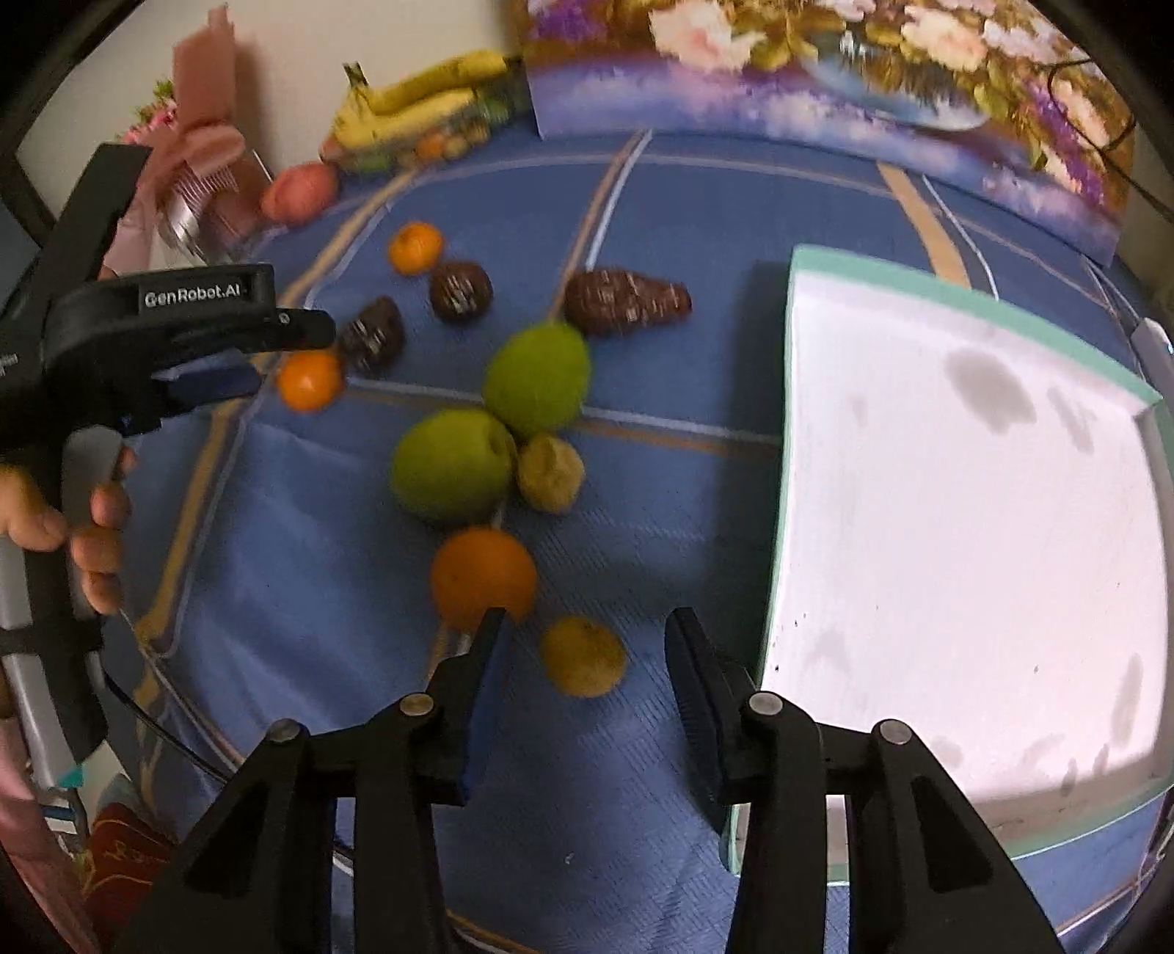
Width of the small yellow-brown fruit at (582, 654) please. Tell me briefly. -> About 26 mm.
